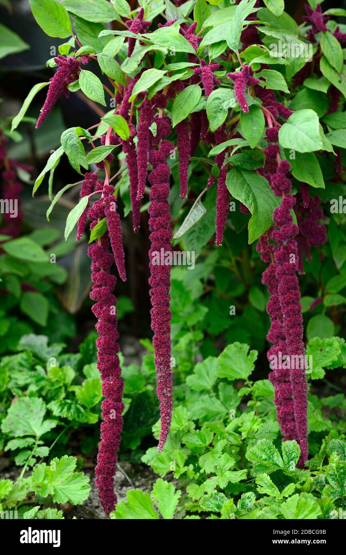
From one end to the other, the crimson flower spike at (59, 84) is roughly 11.3 cm.
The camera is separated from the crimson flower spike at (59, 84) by 115.5 cm.
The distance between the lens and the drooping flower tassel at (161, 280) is 110.7 cm.
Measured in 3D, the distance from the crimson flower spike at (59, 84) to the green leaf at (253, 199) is 31.6 cm.
